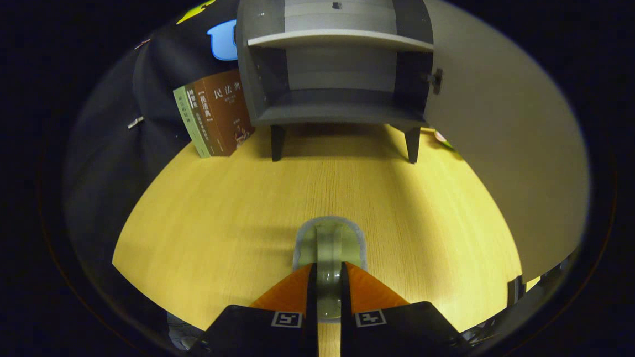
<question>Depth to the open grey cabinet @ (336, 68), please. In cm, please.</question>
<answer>about 49.1 centimeters</answer>
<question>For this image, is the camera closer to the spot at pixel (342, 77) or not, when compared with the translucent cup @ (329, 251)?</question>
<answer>nope</answer>
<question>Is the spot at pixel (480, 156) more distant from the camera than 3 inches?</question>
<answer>yep</answer>
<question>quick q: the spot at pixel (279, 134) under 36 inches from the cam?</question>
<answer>yep</answer>
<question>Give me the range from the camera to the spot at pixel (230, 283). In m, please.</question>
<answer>about 0.210 meters</answer>
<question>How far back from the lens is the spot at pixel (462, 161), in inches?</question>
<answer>about 14.7 inches</answer>
